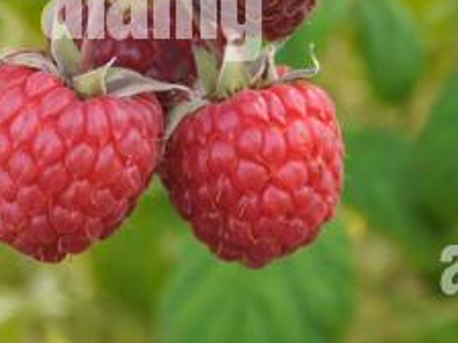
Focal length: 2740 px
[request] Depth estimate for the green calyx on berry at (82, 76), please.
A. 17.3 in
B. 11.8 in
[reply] B.
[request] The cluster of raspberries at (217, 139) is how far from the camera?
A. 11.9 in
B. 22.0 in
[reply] A.
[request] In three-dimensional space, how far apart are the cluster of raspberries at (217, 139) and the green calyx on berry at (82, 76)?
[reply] 0.7 in
